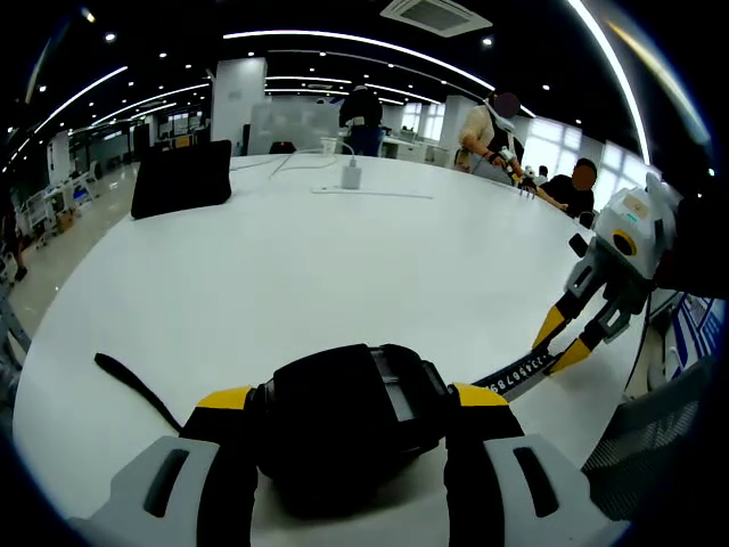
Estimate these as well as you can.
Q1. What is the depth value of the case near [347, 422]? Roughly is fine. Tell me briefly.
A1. The case near [347, 422] has a depth from the camera of 0.06 meters.

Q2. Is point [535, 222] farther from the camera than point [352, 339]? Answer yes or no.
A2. yes

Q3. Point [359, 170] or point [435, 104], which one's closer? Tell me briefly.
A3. Between point [435, 104] and point [359, 170], the lens is nearest to point [359, 170].

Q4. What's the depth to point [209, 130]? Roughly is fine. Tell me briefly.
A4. The z-distance from the camera to point [209, 130] is 3.49 meters.

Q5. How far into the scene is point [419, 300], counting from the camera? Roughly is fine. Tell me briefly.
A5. The camera is separated from point [419, 300] by 0.25 meters.

